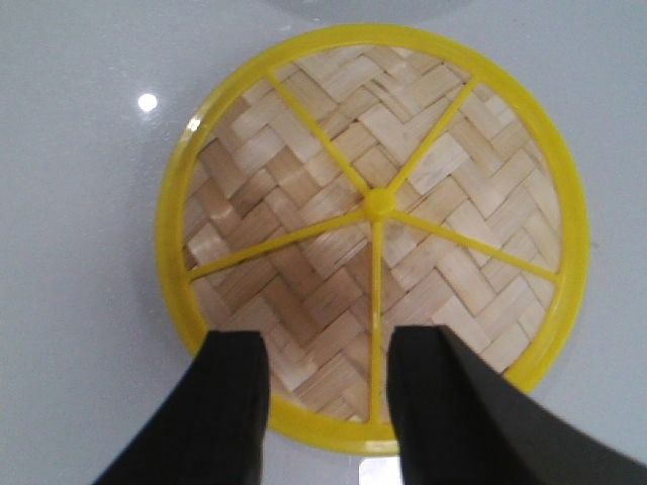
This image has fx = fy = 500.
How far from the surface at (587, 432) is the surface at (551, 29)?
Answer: 22.6 cm
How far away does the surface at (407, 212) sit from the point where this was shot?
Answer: 23.3 cm
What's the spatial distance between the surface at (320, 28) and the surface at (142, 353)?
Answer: 20.8 cm
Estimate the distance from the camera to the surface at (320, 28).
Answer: 29.5 cm
